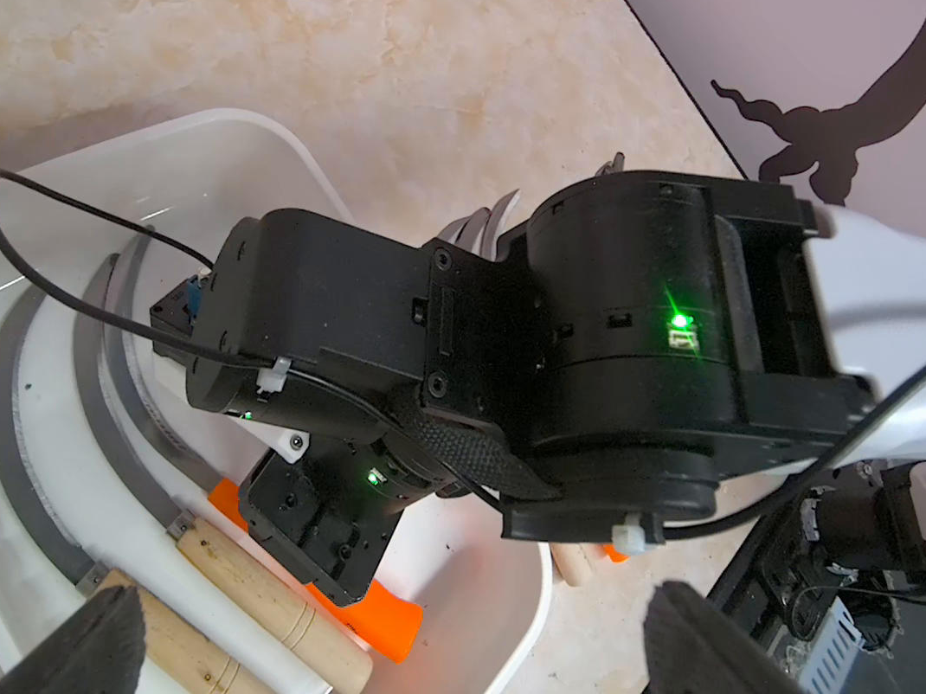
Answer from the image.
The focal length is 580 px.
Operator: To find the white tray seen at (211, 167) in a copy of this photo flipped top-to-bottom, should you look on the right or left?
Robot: left
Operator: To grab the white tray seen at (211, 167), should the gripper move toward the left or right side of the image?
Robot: left
